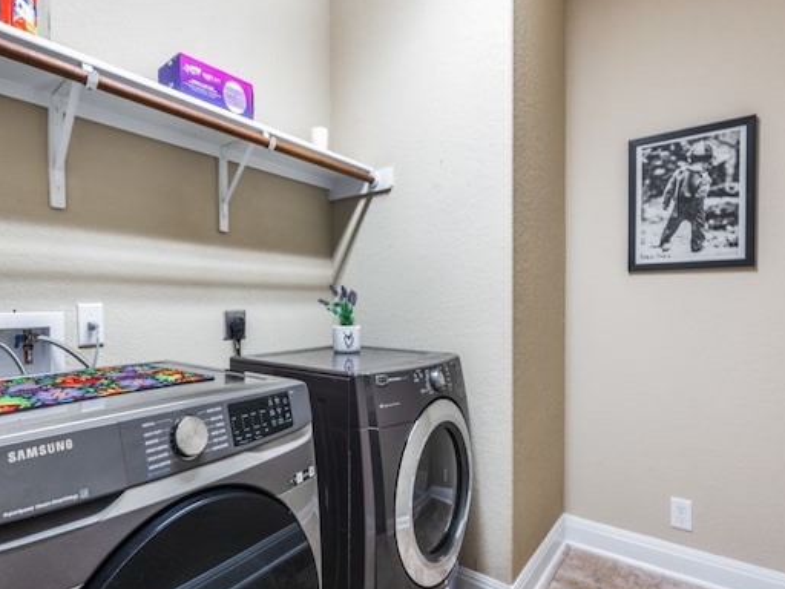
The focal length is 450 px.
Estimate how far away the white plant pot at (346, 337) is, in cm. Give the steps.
Endpoints: (332, 338), (361, 338)
True size ≈ 10.6 cm
Apparent size = 361 - 332 = 29 px
Distance = focal length × true size / apparent size = 450 × 10.6 / 29 = 164.5 cm
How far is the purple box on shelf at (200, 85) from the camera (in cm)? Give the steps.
Endpoints: (158, 67), (254, 108)
True size ≈ 31.8 cm
Apparent size = √((254 - 158)² + (108 - 67)²) = 104 px
Distance = focal length × true size / apparent size = 450 × 31.8 / 104 = 137.6 cm
